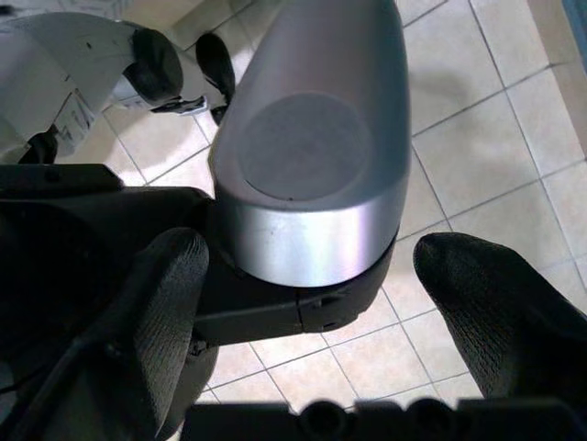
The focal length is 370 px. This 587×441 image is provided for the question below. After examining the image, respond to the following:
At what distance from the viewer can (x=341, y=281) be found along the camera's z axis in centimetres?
12.8

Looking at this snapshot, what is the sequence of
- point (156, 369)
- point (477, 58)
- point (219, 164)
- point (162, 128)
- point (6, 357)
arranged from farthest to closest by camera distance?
point (162, 128) → point (477, 58) → point (219, 164) → point (6, 357) → point (156, 369)

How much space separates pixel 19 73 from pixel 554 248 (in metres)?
0.82

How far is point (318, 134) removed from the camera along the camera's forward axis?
12.1 centimetres

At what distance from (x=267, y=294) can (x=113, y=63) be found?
280mm

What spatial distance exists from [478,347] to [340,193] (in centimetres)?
5.6

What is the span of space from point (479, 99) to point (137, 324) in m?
0.70

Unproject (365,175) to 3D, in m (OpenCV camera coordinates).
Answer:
(0.022, -0.013, 0.116)

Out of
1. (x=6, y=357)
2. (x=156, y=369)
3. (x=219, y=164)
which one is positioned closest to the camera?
(x=156, y=369)

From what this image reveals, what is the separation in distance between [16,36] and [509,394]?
0.30 meters

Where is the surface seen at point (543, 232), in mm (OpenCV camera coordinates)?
(465, 30, 691)

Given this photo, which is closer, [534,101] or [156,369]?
[156,369]

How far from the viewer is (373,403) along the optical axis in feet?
0.19

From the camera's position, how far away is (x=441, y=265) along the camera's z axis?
0.302ft

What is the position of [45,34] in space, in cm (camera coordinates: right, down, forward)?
(-16.4, -12.0, 24.3)

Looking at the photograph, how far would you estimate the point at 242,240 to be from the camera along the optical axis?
12.9cm

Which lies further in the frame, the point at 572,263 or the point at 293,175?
the point at 572,263

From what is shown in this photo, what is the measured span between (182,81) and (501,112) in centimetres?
53.1

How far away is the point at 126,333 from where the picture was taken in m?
0.06

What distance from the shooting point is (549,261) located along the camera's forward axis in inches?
28.13

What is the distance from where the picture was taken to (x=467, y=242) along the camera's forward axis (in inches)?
3.47

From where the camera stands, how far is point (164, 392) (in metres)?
0.07
